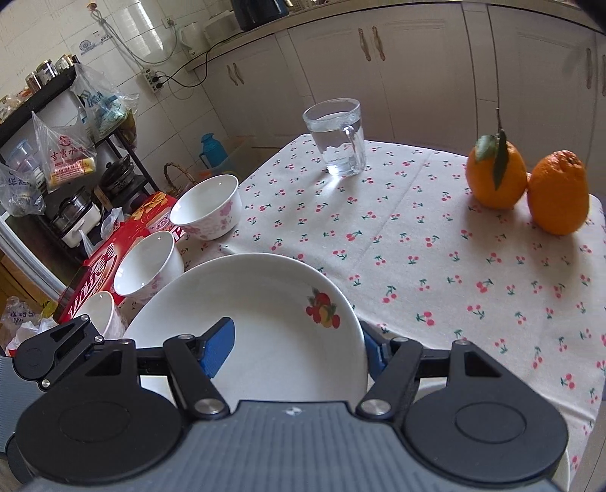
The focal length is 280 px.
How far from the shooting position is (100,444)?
1.47 inches

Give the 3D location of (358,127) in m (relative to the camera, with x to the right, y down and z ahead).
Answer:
(0.085, -0.176, 0.340)

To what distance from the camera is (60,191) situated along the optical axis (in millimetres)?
1109

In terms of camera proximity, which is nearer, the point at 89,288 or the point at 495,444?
the point at 495,444

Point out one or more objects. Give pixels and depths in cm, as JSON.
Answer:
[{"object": "red box", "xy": [99, 273], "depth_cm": 53.1}]

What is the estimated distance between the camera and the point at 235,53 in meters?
1.17

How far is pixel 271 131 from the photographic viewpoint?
1.53m

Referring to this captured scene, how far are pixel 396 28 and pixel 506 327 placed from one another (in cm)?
100.0

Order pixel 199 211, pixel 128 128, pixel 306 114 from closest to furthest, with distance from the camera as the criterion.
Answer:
1. pixel 306 114
2. pixel 199 211
3. pixel 128 128

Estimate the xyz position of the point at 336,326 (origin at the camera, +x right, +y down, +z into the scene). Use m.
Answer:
(0.020, 0.031, 0.128)

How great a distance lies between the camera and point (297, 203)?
384 millimetres

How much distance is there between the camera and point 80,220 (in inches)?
39.05

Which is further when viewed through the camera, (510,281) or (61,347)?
(510,281)

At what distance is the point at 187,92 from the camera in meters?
1.47

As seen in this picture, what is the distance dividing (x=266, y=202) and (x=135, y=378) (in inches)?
14.37

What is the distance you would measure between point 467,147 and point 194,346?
1139 mm

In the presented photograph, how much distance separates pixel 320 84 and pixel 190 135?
95.1 centimetres

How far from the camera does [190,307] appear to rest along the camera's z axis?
0.17 metres
